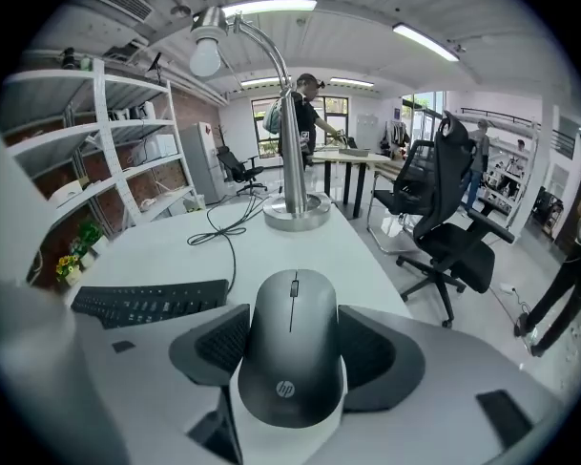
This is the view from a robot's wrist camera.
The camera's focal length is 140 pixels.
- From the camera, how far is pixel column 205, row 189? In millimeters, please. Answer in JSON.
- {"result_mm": 2525}
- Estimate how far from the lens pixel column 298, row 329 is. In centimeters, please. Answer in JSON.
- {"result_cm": 7.6}
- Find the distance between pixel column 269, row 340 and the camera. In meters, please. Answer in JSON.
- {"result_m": 0.074}
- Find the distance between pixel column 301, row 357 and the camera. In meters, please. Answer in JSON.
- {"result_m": 0.065}
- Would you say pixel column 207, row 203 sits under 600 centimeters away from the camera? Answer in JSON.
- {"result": true}
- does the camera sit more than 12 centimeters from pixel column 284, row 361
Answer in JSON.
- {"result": false}
